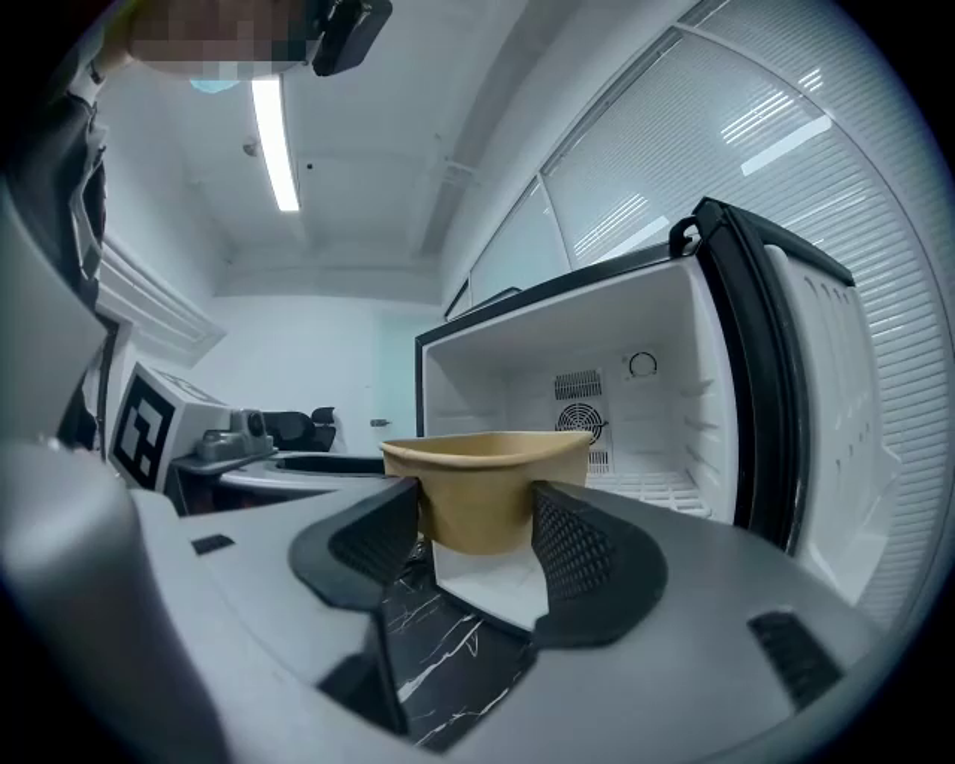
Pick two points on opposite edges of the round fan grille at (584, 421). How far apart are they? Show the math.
Physical span ≈ 7.8 cm
Endpoints: (562, 412), (602, 429)
Span in pixels = √((602 − 562)² + (429 − 412)²) = 43 px
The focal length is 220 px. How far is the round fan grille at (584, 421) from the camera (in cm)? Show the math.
Depth = focal length × physical span / span in pixels = 220 × 7.8 / 43 = 39.9 cm
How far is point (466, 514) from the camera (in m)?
0.089
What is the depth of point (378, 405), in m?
2.256
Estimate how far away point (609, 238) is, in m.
0.711
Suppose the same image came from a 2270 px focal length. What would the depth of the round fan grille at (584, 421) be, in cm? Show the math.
Depth = focal length × physical span / span in pixels = 2270 × 7.8 / 43 = 411.8 cm
